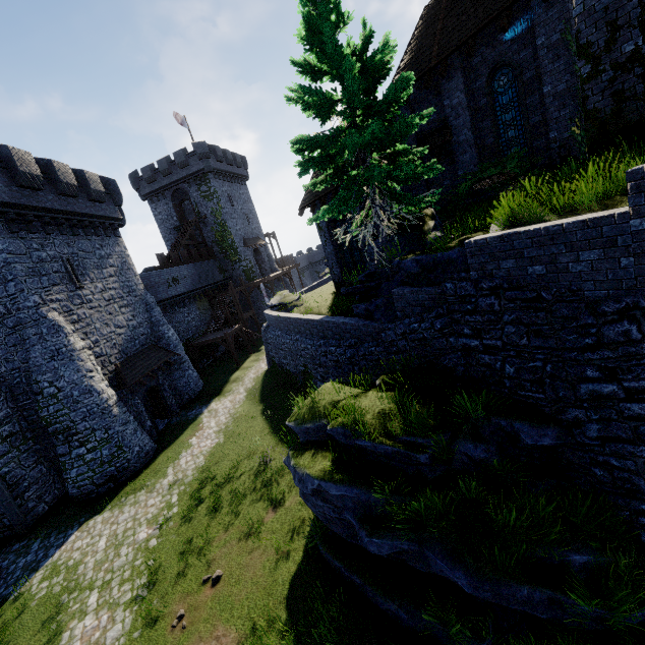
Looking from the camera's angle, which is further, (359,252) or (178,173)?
(178,173)

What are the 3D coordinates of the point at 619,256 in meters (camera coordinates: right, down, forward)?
(4.95, -1.10, 5.41)

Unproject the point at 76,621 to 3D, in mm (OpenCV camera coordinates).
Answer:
(-7324, 8894, 9758)

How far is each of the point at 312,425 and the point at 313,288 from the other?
22.6 metres

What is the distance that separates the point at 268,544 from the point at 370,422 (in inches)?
223

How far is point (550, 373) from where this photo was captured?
6.79 meters

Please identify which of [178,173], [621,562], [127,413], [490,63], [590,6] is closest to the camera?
[621,562]

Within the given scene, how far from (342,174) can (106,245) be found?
60.7 ft

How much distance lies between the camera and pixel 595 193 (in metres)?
6.06

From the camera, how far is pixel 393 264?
10.6 metres

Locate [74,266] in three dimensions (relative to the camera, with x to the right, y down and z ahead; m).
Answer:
(-13.98, -3.20, 18.41)

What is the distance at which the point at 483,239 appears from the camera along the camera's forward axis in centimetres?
728

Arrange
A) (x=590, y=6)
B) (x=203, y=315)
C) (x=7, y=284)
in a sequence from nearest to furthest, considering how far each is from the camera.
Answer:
(x=590, y=6) < (x=7, y=284) < (x=203, y=315)

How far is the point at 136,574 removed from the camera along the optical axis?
423 inches

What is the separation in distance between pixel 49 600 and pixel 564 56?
24.6 m

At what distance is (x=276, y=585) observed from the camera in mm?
8889

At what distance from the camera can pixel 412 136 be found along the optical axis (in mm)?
16265

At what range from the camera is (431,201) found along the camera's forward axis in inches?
435

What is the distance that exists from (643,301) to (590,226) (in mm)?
1490

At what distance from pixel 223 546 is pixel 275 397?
32.4ft

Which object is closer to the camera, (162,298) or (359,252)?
(359,252)

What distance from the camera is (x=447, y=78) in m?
13.8

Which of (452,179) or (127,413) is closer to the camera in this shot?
(452,179)
